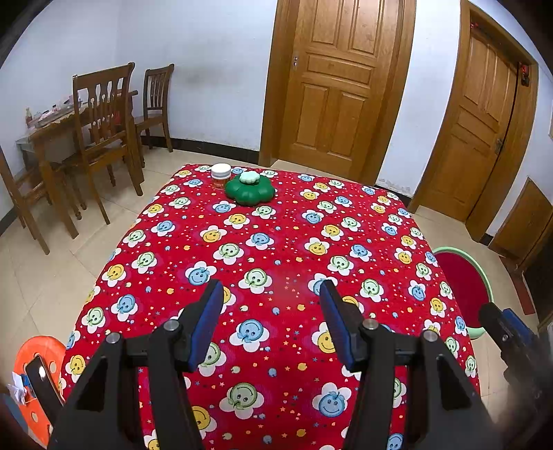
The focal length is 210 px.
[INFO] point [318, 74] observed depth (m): 1.33
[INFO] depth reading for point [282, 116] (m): 1.64
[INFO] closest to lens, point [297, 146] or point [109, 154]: point [109, 154]
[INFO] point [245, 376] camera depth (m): 0.17
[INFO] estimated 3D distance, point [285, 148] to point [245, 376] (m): 1.87
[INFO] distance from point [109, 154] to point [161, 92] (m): 1.03
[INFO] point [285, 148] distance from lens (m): 1.82
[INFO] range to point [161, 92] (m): 1.49
